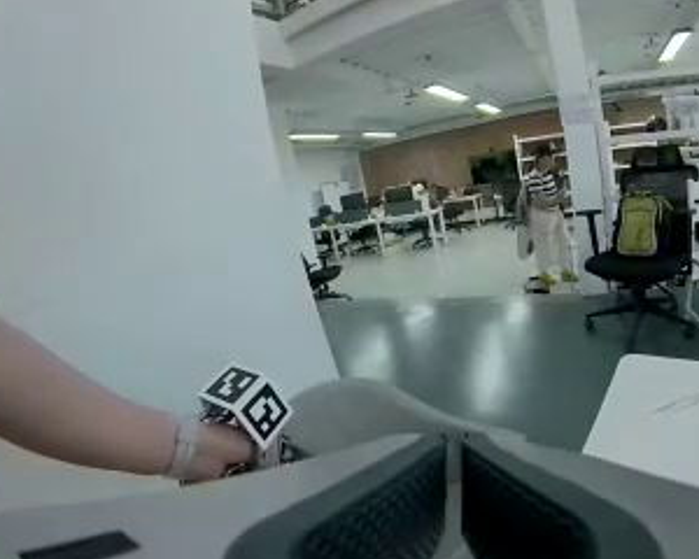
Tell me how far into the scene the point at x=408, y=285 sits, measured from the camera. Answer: The estimated depth of the point at x=408, y=285 from the camera is 146 in.
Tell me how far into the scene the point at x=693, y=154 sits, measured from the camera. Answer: The estimated depth of the point at x=693, y=154 from the camera is 56 in.
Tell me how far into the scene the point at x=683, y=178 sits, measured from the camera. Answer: The estimated depth of the point at x=683, y=178 from the camera is 52 in.
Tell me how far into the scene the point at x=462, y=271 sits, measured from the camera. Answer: The estimated depth of the point at x=462, y=271 from the camera is 145 in.
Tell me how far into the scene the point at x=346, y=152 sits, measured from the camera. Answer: The estimated depth of the point at x=346, y=152 from the camera is 205 in.
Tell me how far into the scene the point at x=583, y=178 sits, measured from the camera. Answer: The estimated depth of the point at x=583, y=178 from the camera is 74 in.
